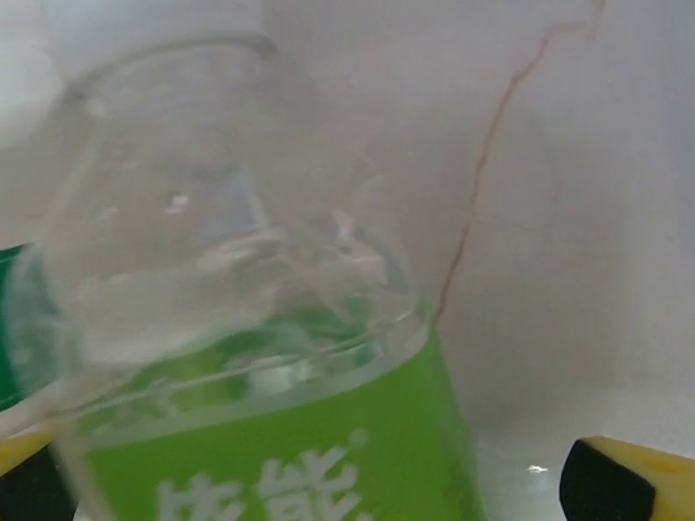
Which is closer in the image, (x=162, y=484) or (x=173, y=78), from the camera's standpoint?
(x=162, y=484)

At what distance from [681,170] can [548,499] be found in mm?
73

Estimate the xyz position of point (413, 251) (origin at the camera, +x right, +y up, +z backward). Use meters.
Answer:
(0.013, 0.002, -0.109)

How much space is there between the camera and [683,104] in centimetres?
10.3

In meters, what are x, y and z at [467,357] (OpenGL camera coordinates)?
(0.025, -0.020, -0.110)

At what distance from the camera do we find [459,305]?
10.9cm

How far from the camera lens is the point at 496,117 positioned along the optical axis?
0.105 m

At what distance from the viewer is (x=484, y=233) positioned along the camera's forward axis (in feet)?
0.355

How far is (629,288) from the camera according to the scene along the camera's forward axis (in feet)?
0.347

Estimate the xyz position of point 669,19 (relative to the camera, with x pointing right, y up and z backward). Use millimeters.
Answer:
(60, 45, -101)

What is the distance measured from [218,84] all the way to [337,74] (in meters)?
0.025

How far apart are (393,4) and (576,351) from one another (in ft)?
0.258

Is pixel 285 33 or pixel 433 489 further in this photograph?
pixel 285 33

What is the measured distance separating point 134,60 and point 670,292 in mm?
119

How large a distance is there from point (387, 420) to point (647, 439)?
76mm

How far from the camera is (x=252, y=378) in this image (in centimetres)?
6.3

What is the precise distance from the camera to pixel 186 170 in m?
0.109

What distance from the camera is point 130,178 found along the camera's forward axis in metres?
0.108

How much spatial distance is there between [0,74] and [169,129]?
41mm

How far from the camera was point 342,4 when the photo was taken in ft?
0.344

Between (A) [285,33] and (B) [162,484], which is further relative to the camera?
(A) [285,33]
